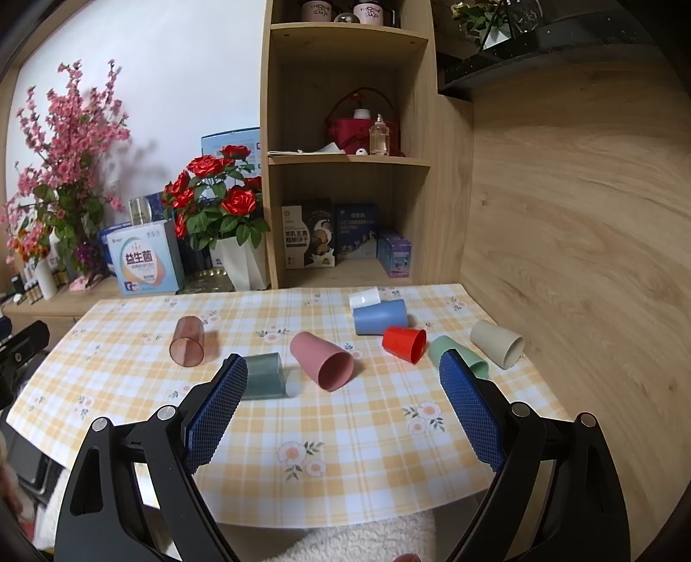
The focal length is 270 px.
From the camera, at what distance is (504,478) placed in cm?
4.4

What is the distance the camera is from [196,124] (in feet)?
2.57

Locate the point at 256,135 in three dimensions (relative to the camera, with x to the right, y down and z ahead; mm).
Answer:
(-287, -514, 773)

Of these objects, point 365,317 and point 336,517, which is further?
point 365,317

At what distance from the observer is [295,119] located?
2.631ft

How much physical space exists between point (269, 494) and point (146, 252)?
807 mm

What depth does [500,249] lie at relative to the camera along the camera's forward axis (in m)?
0.55

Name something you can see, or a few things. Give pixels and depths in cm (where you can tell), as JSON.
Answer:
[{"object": "clear grey-green cup", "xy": [264, 375]}, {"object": "clear brown cup", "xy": [188, 342]}, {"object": "wooden wall", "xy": [583, 238]}, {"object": "pink cup", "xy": [322, 361], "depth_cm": 38.1}]

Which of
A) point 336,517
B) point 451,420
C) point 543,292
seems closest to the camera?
point 336,517

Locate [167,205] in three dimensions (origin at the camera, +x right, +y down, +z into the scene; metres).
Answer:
(-0.504, -0.236, 0.633)

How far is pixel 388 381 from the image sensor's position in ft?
1.40

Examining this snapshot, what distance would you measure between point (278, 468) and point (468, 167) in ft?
2.55

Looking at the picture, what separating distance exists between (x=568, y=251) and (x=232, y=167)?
0.73 meters

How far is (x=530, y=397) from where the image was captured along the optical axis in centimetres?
35.7

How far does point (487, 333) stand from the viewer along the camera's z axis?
0.46 meters

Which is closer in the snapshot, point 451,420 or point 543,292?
point 451,420

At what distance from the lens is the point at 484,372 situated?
38.5cm

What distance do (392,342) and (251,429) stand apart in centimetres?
28.2
